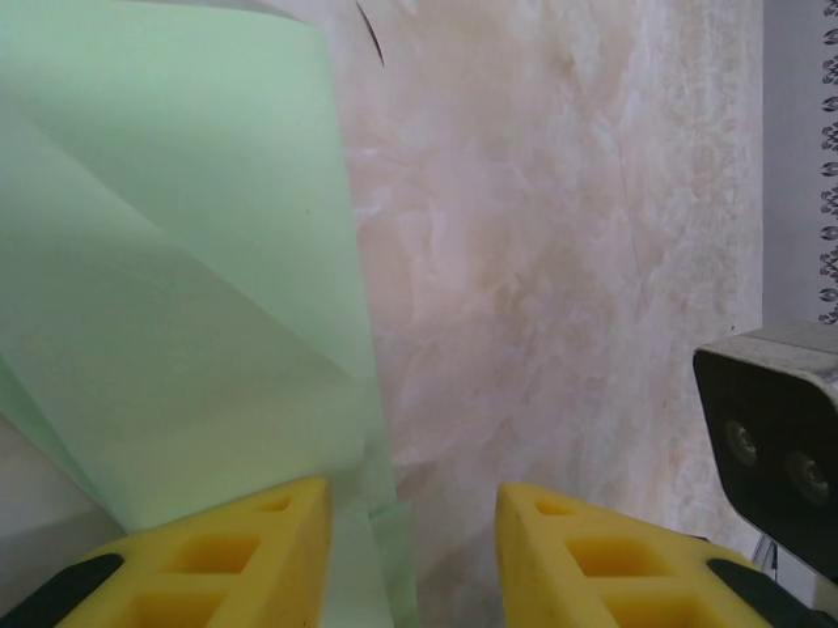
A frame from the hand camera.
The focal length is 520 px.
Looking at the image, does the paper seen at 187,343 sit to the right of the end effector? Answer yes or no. No
